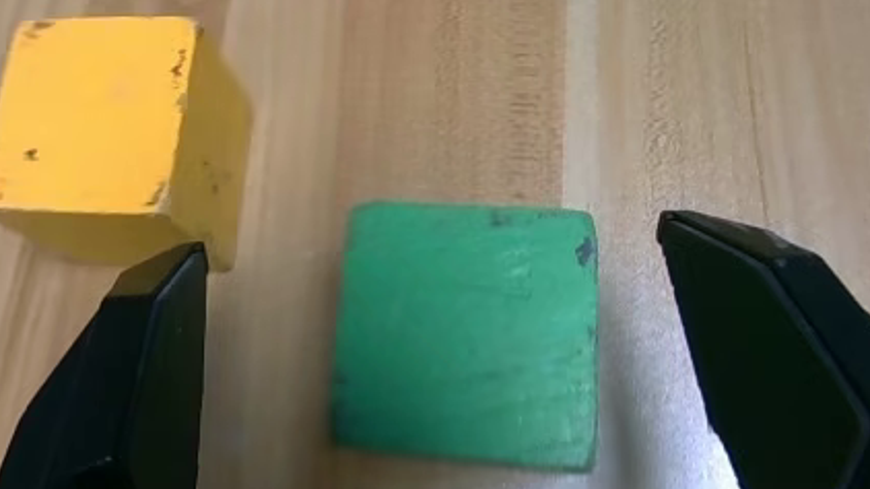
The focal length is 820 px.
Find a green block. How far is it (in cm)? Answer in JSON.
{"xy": [464, 335], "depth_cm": 13.1}
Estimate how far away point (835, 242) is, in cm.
16.5
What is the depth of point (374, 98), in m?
0.188
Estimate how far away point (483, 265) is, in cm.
13.4
